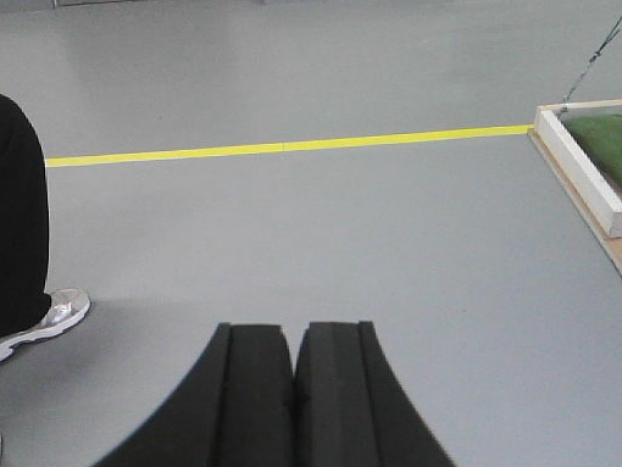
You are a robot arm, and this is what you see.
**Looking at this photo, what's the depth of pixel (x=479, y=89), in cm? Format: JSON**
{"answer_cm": 211.6}

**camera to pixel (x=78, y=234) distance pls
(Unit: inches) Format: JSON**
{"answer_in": 64.2}

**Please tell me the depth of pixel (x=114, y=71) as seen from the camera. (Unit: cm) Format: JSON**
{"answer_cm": 252.5}

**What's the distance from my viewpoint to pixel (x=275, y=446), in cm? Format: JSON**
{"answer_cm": 10.0}

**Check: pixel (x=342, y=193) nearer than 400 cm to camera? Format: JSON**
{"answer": true}

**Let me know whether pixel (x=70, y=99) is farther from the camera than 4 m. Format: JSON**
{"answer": false}

